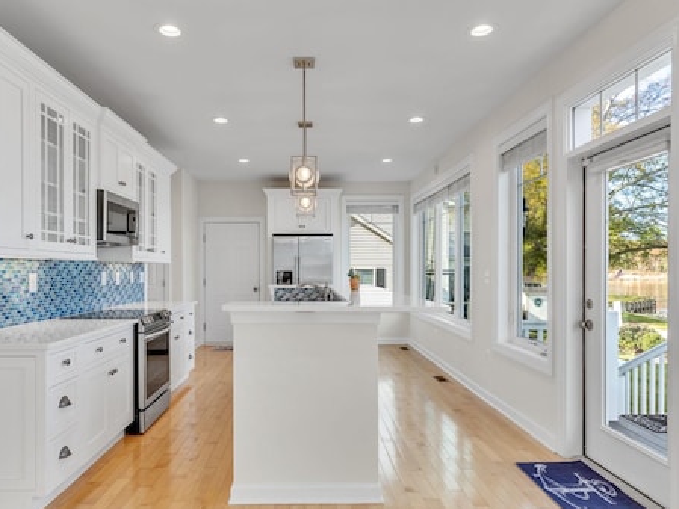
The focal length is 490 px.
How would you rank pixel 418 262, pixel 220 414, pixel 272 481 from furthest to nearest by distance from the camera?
pixel 418 262 → pixel 220 414 → pixel 272 481

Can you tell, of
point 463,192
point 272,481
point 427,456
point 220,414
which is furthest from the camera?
point 463,192

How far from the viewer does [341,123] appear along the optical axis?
489cm

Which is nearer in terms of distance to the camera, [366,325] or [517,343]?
[366,325]

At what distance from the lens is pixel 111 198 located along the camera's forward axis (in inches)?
154

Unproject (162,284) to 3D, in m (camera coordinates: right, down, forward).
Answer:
(-2.38, 0.41, 6.55)

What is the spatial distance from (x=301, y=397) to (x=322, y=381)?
5.9 inches

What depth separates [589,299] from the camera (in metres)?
3.26

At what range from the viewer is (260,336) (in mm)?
2719

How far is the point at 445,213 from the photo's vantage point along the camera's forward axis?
259 inches

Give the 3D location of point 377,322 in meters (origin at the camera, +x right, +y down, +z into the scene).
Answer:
(0.21, 0.38, 2.73)

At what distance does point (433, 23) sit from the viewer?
2942 millimetres

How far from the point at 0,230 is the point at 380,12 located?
7.75ft

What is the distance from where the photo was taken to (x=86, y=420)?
2.92 m

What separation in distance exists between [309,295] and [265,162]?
2652mm

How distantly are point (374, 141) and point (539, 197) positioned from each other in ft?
7.24

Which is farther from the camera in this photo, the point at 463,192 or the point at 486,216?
the point at 463,192

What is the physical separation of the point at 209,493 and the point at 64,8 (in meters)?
2.81

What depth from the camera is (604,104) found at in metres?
3.10

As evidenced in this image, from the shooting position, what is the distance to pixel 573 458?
3.27m

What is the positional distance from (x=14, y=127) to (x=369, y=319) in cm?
223

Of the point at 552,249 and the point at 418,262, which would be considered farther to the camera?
the point at 418,262

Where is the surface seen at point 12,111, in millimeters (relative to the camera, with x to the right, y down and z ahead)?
(-1791, -786, 2674)
